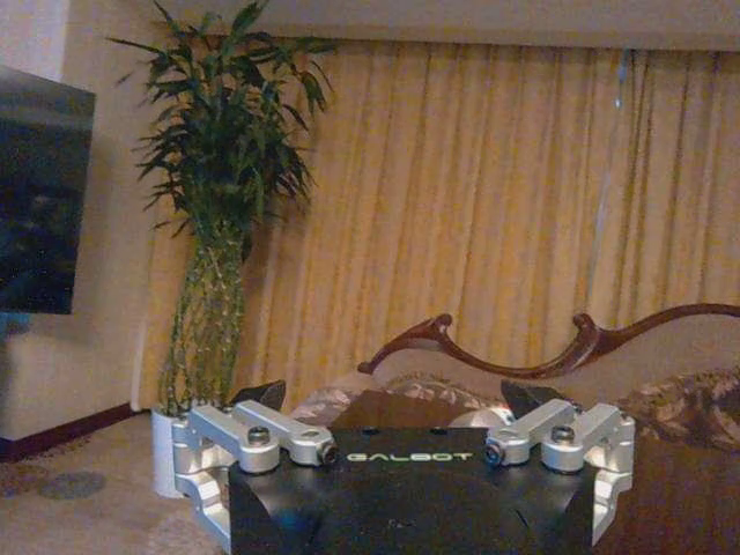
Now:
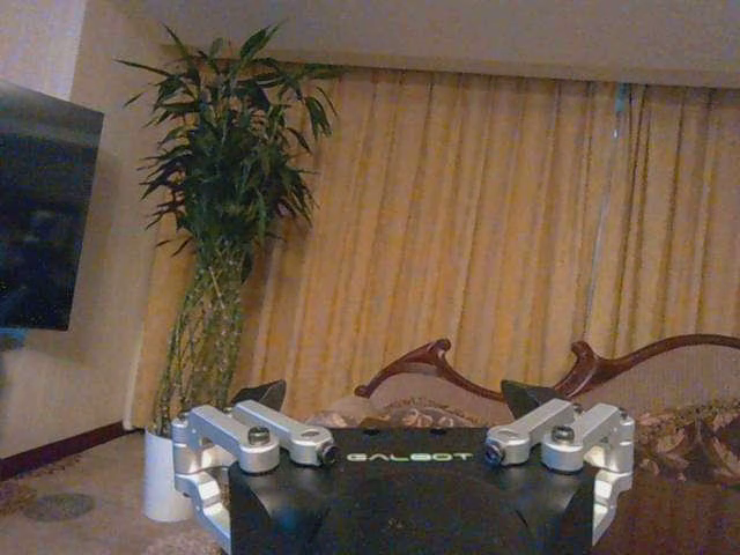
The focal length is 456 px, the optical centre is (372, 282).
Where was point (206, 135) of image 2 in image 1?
[200, 114]
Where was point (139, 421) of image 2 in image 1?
[146, 402]
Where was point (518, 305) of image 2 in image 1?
[519, 280]
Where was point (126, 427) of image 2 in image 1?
[133, 408]
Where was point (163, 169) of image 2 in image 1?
[158, 150]
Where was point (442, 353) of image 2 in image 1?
[443, 328]
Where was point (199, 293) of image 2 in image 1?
[199, 274]
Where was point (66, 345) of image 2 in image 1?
[70, 328]
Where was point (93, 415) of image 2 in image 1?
[100, 397]
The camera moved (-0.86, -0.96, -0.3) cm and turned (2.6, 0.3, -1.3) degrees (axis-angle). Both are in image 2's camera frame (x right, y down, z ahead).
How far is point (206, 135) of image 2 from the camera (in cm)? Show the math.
Match in image 1: (200, 114)
Lens distortion: small
With the camera's turn undone = (200, 114) rotated by (-2.6, -0.3, 1.3) degrees = (204, 133)
Parallax in x = 204 - 206 = -2 px, too small to triangulate
Depth by eye ≈ 185.0 cm
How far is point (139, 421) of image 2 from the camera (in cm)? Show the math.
Match in image 1: (146, 402)
Lens distortion: small
With the camera's turn undone = (146, 402) rotated by (-2.6, -0.3, 1.3) degrees = (137, 419)
Parallax in x = 137 - 139 = -2 px, too small to triangulate
Depth by eye ≈ 268.3 cm
